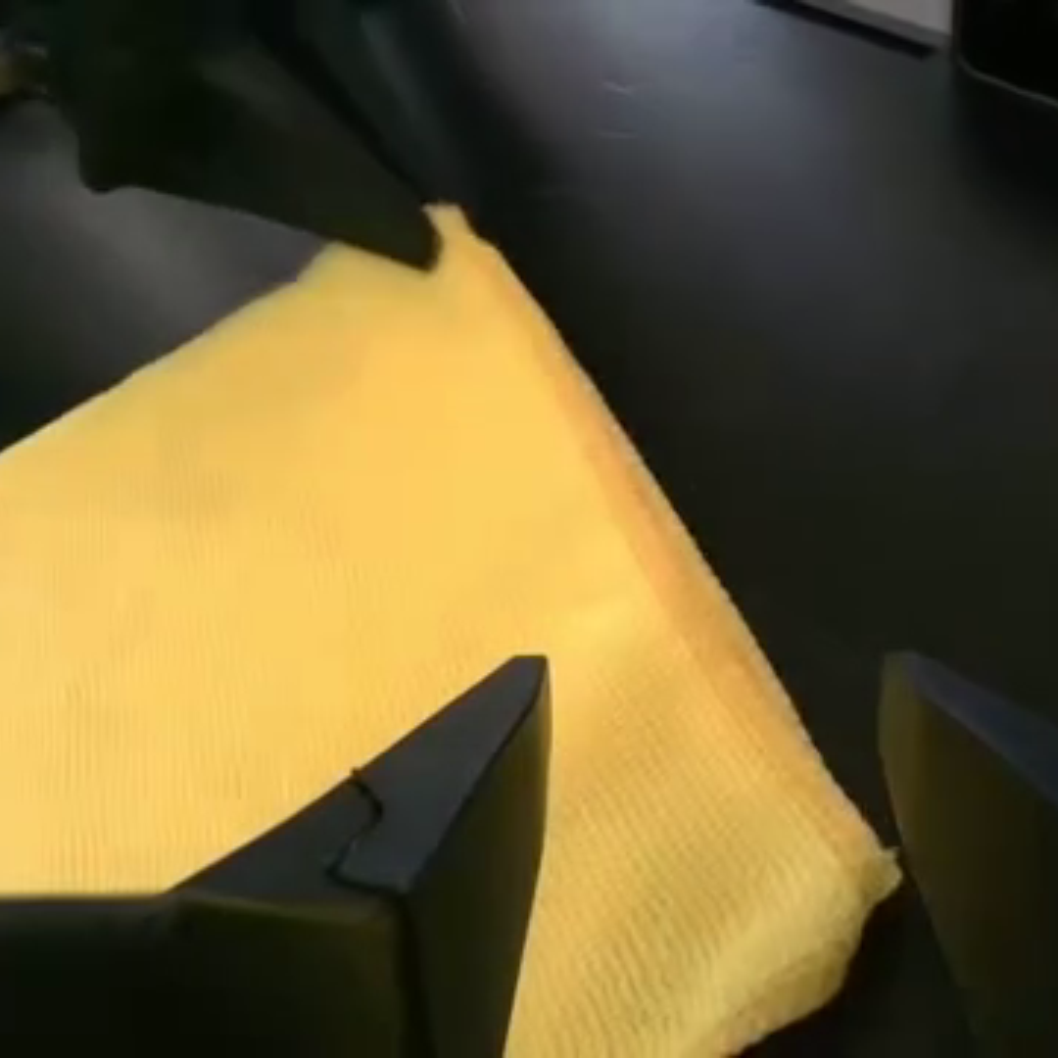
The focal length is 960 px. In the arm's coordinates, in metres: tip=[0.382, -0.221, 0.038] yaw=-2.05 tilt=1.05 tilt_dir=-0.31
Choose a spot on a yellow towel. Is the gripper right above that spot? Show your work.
Yellow towel: at (33, 695)
Spot straight below the gripper: (775, 826)
Error right in the picture ≈ -0.146 m
Error up in the picture ≈ 0.041 m
Picture right, in the arm's axes = (cos(yaw), sin(yaw)) = (cos(-2.05), sin(-2.05)) = (-0.461, -0.887)
Picture up, in the arm's axes = (-sin(yaw), cos(yaw)) = (0.887, -0.461)
Move = error right * picture right + error up * picture up = -0.146 * (-0.461, -0.887) + 0.041 * (0.887, -0.461) = (0.104, 0.111) m
New position = tip + move = (0.382, -0.221) + (0.104, 0.111) = (0.486, -0.110) m
Distance to move = sqrt(0.104^2 + 0.111^2) = 0.152 m
Lined up (within 0.02 m)? 0.152 >= 0.02, so no
